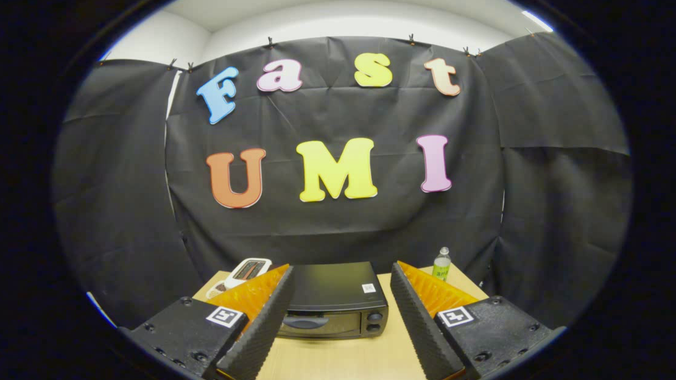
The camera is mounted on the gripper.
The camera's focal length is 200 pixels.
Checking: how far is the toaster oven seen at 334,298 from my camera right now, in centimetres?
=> 39.3
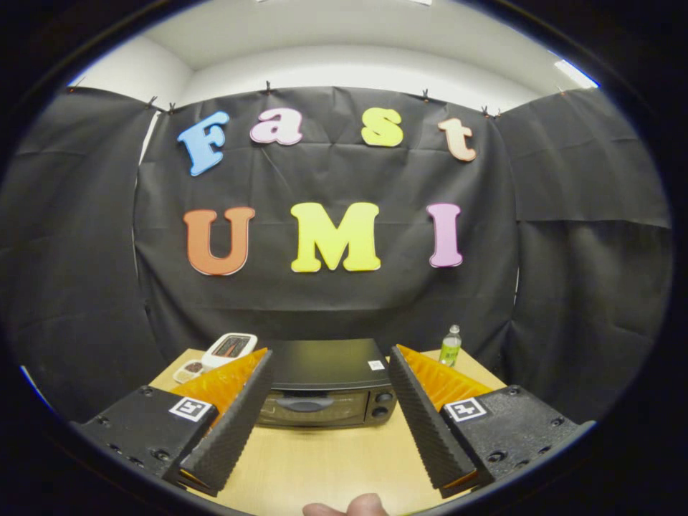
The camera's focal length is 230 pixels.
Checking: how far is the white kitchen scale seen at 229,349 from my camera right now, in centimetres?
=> 53.2
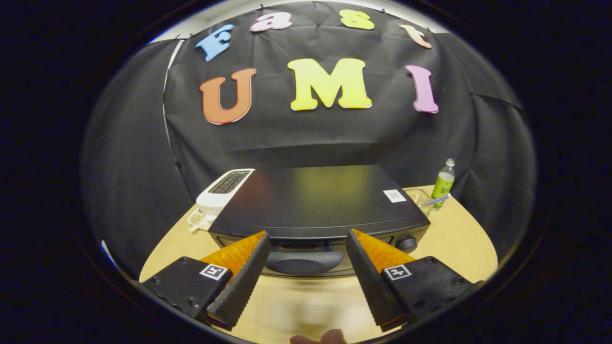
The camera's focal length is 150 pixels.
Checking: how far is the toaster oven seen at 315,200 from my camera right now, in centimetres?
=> 23.0
